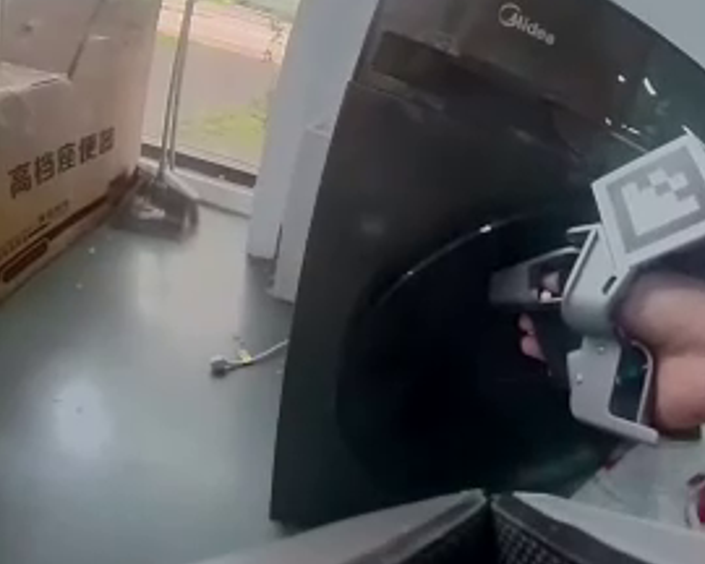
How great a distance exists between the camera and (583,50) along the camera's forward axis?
0.799 ft

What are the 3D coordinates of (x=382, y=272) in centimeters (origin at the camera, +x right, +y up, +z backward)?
(2.7, 0.9, -37.1)

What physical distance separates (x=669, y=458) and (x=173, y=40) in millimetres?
1921

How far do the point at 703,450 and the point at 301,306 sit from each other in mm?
1049

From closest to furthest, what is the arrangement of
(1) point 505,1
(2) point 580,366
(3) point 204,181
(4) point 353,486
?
(2) point 580,366 < (1) point 505,1 < (4) point 353,486 < (3) point 204,181

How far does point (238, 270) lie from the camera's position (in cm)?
128.6

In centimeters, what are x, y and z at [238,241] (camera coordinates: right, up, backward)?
(-39.3, 13.8, -141.6)

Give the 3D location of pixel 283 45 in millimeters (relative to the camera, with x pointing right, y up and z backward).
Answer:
(-271, 795, -1294)

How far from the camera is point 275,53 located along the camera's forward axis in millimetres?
1318

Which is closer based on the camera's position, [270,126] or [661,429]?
[661,429]

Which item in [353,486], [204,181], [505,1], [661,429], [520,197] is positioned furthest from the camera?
[204,181]

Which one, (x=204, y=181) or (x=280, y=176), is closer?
(x=280, y=176)

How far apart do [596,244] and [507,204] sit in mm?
150

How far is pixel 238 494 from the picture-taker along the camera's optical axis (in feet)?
2.352

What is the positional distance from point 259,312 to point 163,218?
1.876 ft

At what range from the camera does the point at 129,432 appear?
77.3 cm

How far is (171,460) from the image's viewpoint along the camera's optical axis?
746mm

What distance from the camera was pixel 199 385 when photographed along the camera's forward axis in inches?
35.63

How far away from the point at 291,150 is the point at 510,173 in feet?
3.117

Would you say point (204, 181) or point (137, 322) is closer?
point (137, 322)

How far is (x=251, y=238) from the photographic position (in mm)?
1336

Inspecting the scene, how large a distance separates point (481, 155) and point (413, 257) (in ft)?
0.362

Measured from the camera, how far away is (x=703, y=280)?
0.132 metres
